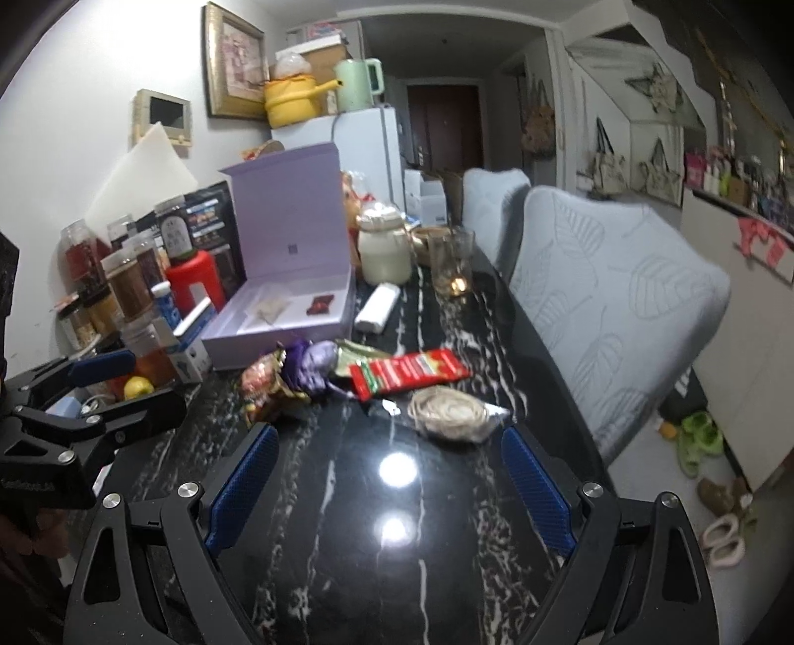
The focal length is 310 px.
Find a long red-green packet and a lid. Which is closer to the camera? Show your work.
Long red-green packet: at (436, 366), depth ≈ 36.9 cm
Lid: at (378, 216), depth ≈ 50.4 cm
Depths: 36.9 < 50.4
Answer: long red-green packet
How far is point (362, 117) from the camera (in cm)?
95.0
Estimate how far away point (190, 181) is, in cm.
61.0
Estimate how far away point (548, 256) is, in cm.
47.4
